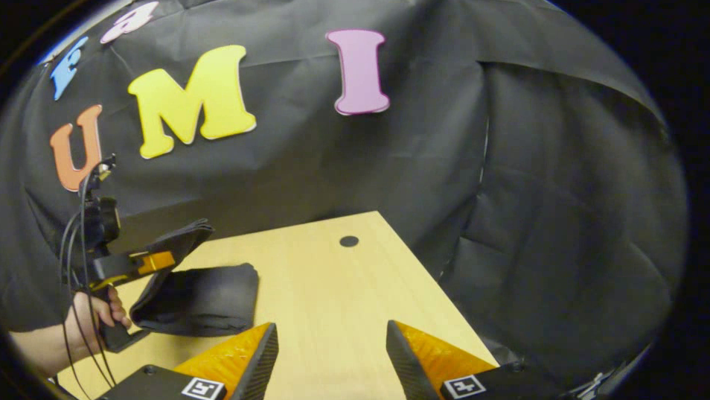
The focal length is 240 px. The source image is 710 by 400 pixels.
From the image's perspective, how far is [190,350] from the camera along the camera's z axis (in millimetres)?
299

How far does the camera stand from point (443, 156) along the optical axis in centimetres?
80.4

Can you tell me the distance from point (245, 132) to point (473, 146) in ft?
2.533

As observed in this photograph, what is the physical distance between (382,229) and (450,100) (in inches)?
22.38

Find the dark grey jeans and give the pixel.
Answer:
(199,302)

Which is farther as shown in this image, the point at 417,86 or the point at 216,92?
the point at 417,86

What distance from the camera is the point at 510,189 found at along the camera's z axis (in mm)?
723

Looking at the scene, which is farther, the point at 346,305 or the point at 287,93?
the point at 287,93

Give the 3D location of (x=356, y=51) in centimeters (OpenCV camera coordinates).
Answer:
(1.9, -52.5, 60.9)

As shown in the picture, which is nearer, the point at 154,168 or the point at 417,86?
the point at 154,168

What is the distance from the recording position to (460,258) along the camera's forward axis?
36.74 inches

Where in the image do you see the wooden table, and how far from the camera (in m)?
(329, 305), 0.451 m

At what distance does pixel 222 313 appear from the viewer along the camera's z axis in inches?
15.09

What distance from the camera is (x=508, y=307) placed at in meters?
0.749

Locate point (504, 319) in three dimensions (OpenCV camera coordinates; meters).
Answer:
(0.665, 0.541, 0.766)

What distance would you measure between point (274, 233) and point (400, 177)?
0.463m

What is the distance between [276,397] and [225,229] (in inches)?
23.80

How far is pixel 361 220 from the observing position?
764 mm

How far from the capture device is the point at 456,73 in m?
0.710
